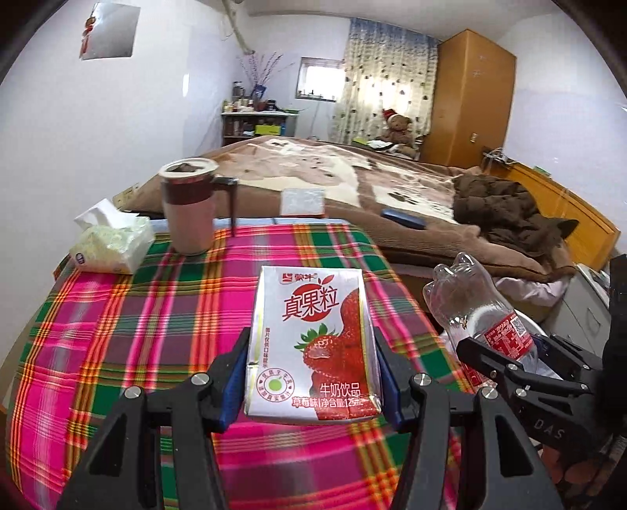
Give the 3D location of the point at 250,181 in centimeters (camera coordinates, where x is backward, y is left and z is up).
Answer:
(-76.8, 20.2, 30.9)

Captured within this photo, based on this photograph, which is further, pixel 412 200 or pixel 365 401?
pixel 412 200

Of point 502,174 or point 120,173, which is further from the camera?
point 502,174

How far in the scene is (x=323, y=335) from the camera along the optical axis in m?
0.097

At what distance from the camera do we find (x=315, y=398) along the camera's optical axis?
0.263 feet

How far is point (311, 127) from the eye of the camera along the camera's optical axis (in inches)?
90.73

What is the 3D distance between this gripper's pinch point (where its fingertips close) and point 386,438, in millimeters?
139

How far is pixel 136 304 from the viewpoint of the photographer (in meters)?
0.248

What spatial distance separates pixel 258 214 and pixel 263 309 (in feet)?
1.662

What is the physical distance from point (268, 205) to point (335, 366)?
1.921ft

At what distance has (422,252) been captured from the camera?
0.586 m

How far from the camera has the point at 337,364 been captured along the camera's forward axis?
9.0 centimetres

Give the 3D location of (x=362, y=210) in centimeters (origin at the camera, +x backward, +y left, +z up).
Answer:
(-70.5, -15.9, 18.8)

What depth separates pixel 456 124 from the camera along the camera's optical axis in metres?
1.425

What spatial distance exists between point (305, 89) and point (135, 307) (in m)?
2.736

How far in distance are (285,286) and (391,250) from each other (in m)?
0.531

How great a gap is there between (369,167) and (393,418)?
140.2 cm

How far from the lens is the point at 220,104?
1844 millimetres

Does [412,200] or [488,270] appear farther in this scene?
[412,200]

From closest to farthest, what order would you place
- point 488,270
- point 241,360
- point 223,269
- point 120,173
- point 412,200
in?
point 241,360 < point 223,269 < point 488,270 < point 412,200 < point 120,173

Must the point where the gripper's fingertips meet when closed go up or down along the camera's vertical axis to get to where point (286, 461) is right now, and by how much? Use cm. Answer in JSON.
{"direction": "down", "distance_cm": 11.7}

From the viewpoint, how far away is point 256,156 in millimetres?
1051

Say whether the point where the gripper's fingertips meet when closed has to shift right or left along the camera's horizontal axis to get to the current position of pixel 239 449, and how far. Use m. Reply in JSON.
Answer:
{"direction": "left", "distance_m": 0.058}

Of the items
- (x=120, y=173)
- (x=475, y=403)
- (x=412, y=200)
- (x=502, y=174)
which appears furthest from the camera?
(x=502, y=174)

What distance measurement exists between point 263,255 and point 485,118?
86.93 inches

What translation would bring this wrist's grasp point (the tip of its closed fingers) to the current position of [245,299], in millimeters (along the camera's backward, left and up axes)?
(-156, 79, 2)

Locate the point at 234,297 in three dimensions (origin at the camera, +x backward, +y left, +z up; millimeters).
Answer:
(-287, 92, -31)
